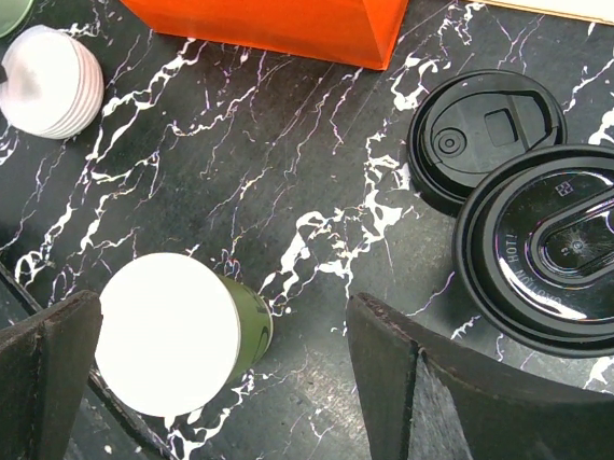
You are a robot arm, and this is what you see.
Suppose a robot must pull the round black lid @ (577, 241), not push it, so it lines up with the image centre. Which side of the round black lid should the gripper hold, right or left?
left
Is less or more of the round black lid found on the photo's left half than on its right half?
less
